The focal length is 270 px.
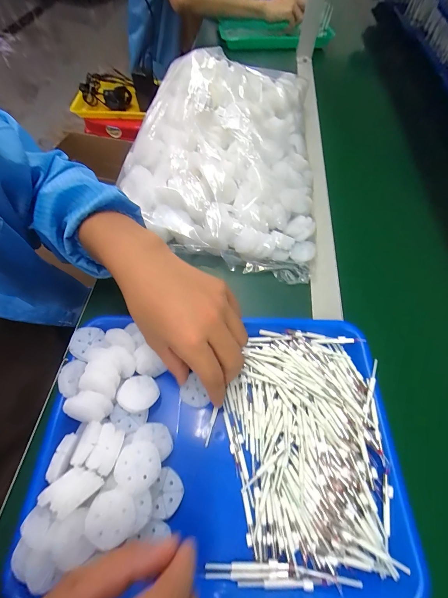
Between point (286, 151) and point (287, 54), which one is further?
point (287, 54)

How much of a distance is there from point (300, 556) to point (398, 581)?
7.8 cm

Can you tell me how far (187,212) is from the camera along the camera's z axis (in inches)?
15.57

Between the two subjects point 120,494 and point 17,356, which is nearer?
point 120,494

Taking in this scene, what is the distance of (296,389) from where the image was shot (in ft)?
0.952

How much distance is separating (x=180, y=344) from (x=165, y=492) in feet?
0.470

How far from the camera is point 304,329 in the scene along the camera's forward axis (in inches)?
12.77

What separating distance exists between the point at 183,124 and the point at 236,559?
536mm

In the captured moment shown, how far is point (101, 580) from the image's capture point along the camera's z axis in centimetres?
15.8

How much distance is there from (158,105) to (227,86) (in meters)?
0.124

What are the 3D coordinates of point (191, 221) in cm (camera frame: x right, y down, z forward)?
(-4.8, -11.4, 39.9)

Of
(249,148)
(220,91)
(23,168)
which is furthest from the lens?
(220,91)

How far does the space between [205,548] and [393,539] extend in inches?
6.48

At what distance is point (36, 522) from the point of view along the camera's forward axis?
8.69 inches

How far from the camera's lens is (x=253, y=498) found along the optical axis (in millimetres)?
254

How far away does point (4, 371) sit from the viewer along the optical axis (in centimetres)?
28.5

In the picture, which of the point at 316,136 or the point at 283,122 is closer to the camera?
the point at 283,122

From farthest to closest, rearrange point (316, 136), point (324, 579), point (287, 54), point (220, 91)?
point (287, 54) > point (316, 136) > point (220, 91) > point (324, 579)

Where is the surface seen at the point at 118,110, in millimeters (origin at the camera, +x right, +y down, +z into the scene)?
(-357, -635, 919)

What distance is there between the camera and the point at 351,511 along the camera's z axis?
0.238 metres

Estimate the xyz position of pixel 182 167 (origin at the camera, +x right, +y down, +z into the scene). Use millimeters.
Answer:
(-61, -195, 404)

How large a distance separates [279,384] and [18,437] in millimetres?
295

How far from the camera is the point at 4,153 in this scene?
25.7 cm
